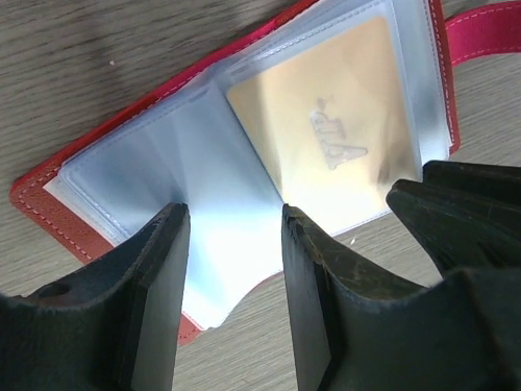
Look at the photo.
Can you estimate how wide the tan credit card actually is?
(a) 39 mm
(b) 136 mm
(c) 89 mm
(d) 59 mm
d
Q: distance between the red card holder at column 28, row 195 and the tan credit card at column 322, row 118?
(a) 213 mm
(b) 104 mm
b
Range to the tan credit card?
(a) 1278 mm
(b) 149 mm
(c) 625 mm
(d) 305 mm
b
